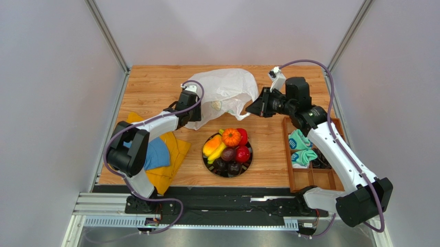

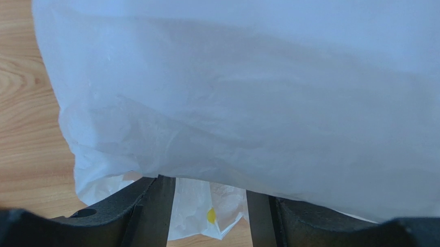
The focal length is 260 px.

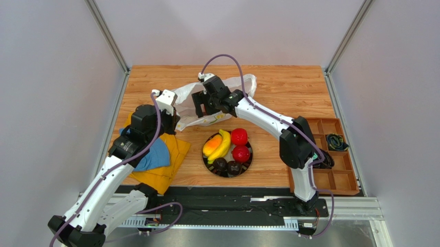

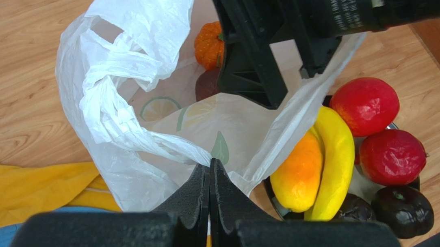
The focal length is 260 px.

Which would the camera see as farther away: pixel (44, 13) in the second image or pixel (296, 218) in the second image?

pixel (44, 13) in the second image

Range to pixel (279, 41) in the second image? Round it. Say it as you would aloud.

seventeen centimetres

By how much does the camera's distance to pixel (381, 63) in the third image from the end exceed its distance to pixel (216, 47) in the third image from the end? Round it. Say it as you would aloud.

three centimetres

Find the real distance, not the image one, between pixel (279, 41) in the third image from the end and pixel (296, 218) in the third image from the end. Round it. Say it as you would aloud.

twelve centimetres

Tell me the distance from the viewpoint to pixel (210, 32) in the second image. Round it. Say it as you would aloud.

sixteen centimetres

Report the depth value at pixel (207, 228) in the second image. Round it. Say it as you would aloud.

eighteen centimetres

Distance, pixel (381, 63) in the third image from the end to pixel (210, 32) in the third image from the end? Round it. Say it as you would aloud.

thirteen centimetres

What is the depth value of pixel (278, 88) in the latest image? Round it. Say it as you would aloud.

twenty centimetres

